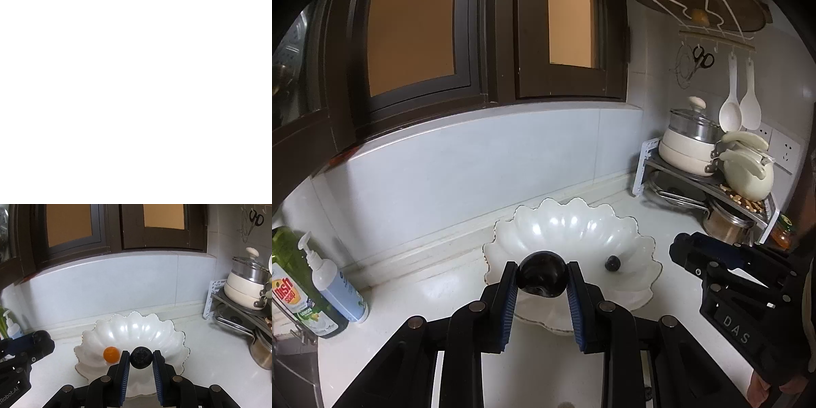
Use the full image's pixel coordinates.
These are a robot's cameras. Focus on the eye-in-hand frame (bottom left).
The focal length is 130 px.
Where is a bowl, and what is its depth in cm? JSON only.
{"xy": [131, 326], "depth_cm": 41.6}
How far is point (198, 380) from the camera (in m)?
0.280
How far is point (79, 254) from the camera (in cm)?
40.9
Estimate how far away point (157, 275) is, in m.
0.408
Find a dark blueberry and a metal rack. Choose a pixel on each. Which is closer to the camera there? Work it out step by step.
Dark blueberry: pixel (140, 360), depth ~ 11.6 cm
Metal rack: pixel (251, 317), depth ~ 27.2 cm
Depths: 11.6 < 27.2
Answer: dark blueberry
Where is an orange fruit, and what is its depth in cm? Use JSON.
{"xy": [111, 354], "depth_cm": 32.1}
